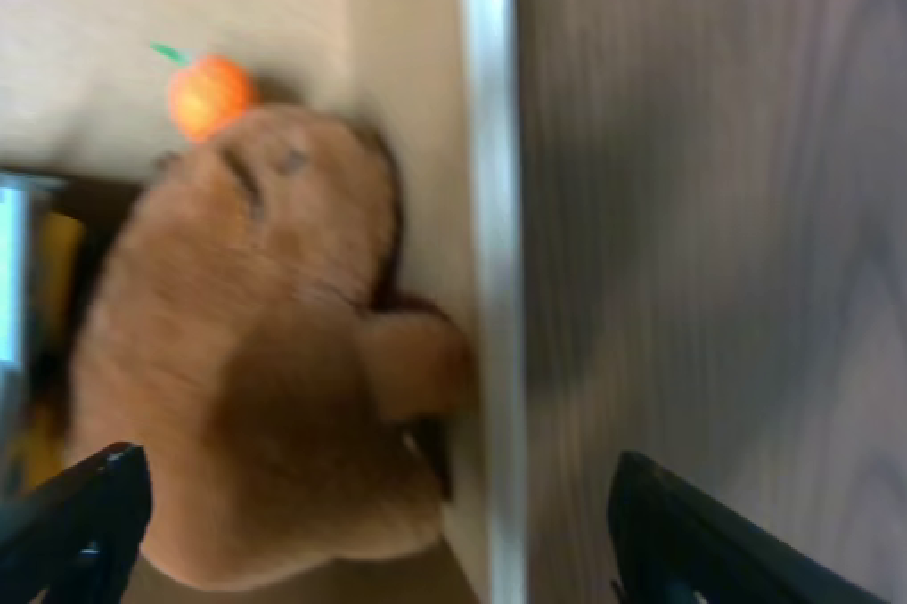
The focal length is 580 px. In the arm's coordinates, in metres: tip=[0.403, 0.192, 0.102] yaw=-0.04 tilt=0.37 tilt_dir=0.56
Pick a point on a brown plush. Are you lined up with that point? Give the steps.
Brown plush: pixel (245, 371)
Spot straight below the gripper: (328, 412)
Gap right in the picture ≈ -0.016 m
Gap up in the picture ≈ 0.010 m
Picture right, in the arm's axes = (cos(yaw), sin(yaw)) = (cos(-0.04), sin(-0.04)) = (0.999, -0.040)
Picture up, in the arm's axes = (-sin(yaw), cos(yaw)) = (0.040, 0.999)
Move = gap right × picture right + gap up × picture up = -0.016 × (0.999, -0.040) + 0.010 × (0.040, 0.999) = (-0.016, 0.011) m
Goal = tip + move = (0.403, 0.192) + (-0.016, 0.011) = (0.387, 0.203) m
Length of the move = √((-0.016)² + 0.011²) = 0.019 m
Lined up (within 0.02 m)? 0.019 < 0.02, so yes
